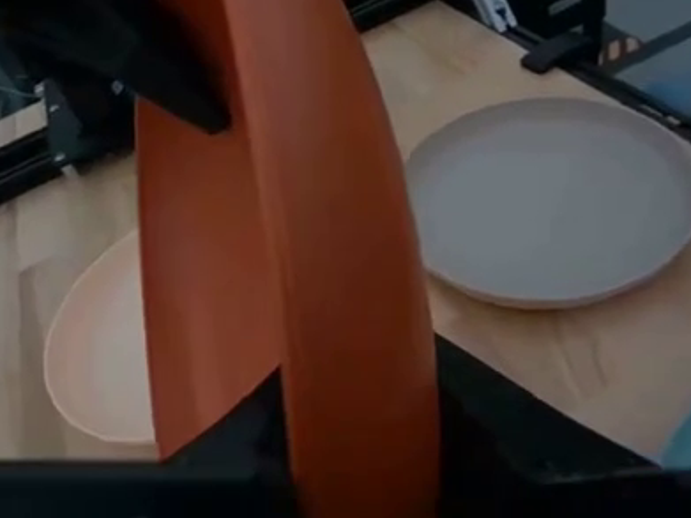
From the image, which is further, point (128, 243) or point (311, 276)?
point (128, 243)

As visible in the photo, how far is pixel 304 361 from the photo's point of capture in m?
0.062

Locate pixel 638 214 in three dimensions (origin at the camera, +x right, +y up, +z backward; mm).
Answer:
(186, 28, -367)

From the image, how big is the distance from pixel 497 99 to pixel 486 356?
0.247m

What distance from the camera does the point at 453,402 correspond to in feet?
0.251

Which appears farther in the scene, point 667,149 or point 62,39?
point 667,149

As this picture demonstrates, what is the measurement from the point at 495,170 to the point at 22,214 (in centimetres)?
43.8

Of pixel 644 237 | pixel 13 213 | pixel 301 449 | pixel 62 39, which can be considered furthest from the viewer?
pixel 13 213

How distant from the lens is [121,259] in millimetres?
435

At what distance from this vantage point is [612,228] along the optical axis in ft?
1.197

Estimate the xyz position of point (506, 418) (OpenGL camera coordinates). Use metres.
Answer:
(0.019, -0.019, -0.070)

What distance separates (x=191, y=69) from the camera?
17.2 cm

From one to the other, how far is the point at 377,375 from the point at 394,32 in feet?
1.939

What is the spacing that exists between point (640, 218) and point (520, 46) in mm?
235

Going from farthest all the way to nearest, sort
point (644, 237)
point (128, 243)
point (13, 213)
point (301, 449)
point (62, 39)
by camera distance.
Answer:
point (13, 213), point (128, 243), point (644, 237), point (62, 39), point (301, 449)

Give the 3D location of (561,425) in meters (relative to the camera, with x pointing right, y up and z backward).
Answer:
(0.025, -0.020, -0.068)

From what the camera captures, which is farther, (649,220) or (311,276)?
(649,220)

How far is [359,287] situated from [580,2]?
29.94 inches

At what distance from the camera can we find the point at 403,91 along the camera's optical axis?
522mm

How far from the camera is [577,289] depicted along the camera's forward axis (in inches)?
13.43

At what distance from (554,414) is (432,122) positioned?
43.5 cm

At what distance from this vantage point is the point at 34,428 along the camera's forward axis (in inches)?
14.41

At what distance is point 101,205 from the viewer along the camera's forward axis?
1.693ft
